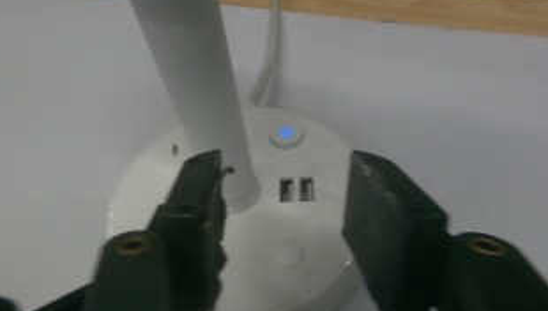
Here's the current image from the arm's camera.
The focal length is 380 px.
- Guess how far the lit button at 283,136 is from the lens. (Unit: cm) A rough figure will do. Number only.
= 18
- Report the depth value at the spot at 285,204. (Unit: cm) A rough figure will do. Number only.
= 16
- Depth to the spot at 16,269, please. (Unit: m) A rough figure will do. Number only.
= 0.18
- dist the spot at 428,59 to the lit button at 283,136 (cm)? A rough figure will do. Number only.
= 15
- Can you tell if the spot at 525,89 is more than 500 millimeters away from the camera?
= no
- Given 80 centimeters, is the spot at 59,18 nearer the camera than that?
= yes
